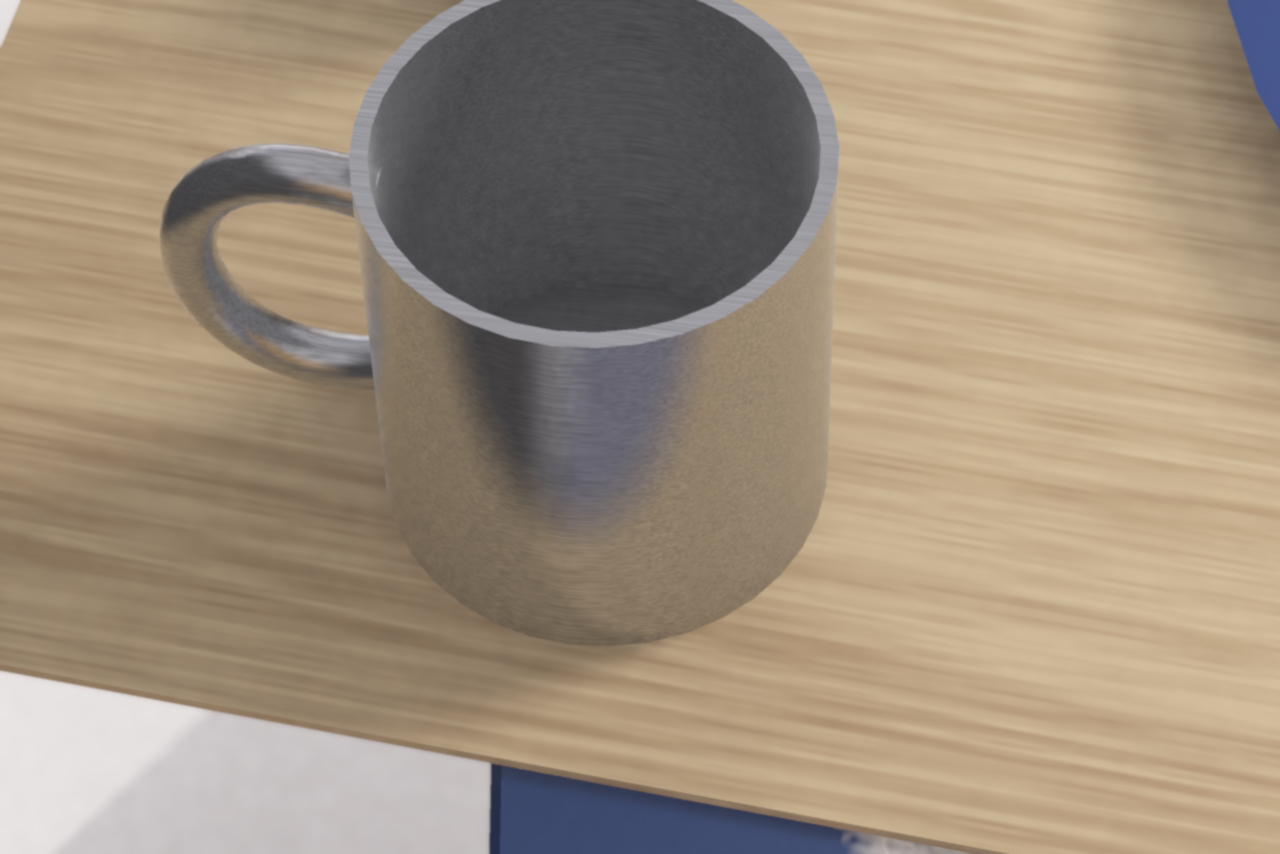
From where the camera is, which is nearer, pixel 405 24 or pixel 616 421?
pixel 616 421

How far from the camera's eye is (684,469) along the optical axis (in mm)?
659

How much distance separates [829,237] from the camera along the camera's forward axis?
65.1cm

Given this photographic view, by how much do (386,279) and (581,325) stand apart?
9.5 cm

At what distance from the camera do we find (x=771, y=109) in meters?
0.676

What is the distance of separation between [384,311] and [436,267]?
5.9 cm

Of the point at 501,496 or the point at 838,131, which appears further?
the point at 838,131

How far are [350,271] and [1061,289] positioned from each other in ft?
0.431

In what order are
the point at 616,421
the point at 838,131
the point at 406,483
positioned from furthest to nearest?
the point at 838,131 → the point at 406,483 → the point at 616,421

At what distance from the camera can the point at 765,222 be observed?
702 mm

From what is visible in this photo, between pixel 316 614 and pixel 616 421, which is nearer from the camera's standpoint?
pixel 616 421

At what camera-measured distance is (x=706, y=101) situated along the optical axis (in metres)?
0.689

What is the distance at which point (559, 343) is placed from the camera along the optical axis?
62.8 cm

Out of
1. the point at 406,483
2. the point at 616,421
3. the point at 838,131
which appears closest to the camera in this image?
the point at 616,421

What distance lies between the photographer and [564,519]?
0.667 metres

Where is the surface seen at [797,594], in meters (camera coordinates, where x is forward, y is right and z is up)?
(0.703, 0.027, -0.029)

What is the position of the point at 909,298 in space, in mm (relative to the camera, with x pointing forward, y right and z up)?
(741, 50, 24)

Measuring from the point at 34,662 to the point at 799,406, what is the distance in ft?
0.463

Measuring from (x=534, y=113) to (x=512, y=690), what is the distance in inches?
3.92

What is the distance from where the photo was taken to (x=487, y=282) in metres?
0.727

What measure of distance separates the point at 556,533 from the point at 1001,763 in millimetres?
86

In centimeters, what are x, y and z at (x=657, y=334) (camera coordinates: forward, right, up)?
(62.9, 0.3, 1.4)

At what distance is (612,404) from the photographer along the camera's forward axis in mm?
640
